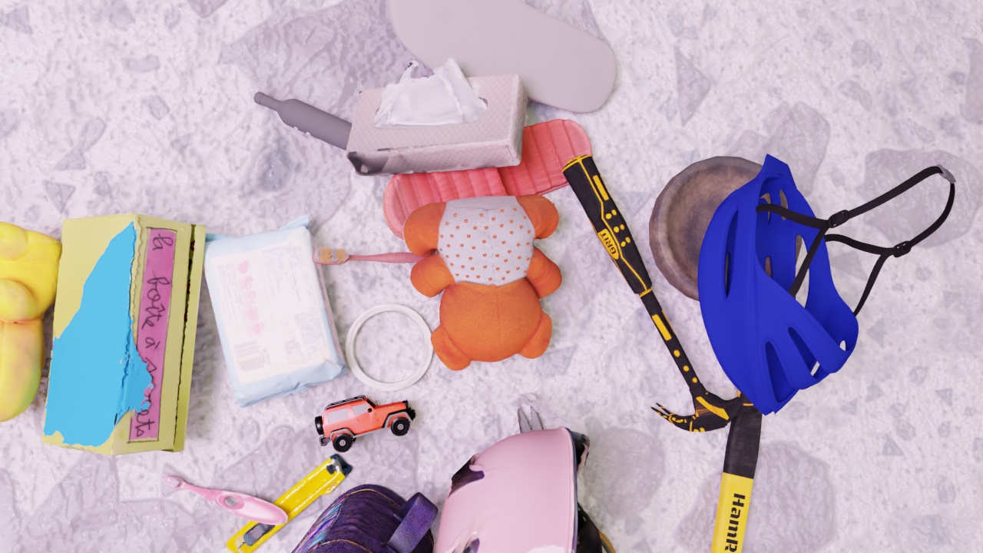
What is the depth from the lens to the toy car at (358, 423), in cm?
72.5
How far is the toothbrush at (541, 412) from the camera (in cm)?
68.0
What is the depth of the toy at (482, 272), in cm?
72.4
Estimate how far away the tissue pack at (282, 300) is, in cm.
72.0
